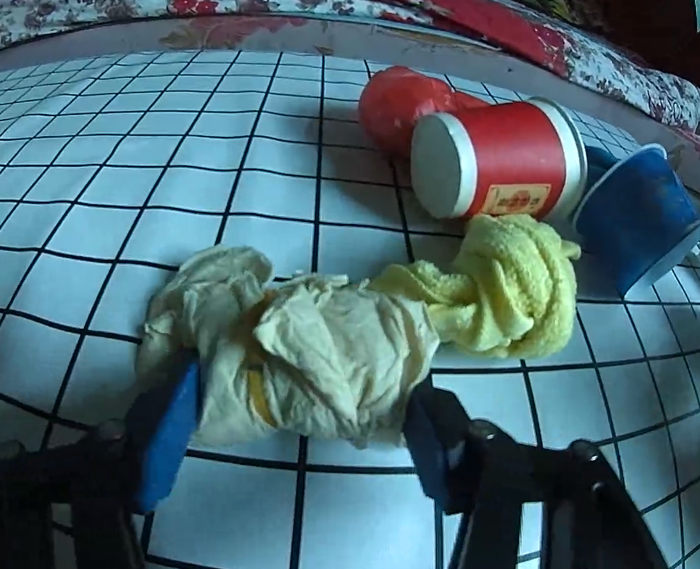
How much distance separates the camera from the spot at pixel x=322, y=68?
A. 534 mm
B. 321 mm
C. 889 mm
B
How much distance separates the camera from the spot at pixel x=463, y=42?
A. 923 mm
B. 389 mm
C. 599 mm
B
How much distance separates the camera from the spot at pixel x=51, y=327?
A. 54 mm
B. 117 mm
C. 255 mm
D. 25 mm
B
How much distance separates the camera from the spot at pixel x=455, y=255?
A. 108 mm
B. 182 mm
B
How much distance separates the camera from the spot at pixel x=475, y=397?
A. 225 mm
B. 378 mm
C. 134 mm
C
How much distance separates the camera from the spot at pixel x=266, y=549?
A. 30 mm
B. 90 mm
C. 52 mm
B
